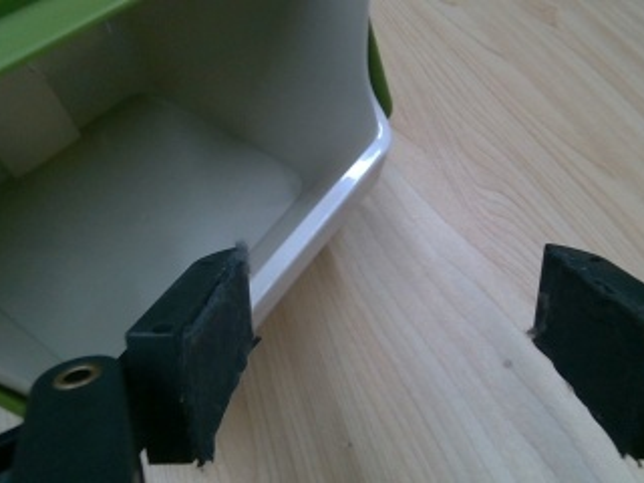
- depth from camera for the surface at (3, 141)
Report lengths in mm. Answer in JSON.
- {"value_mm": 209}
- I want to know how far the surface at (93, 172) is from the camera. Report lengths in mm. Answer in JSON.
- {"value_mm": 225}
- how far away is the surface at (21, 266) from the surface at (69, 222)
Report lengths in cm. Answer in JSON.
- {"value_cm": 2.7}
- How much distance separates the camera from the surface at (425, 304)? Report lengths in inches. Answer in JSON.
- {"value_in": 7.9}
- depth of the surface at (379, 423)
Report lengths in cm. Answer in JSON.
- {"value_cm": 17.4}
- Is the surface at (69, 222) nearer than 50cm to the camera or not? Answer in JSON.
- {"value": true}
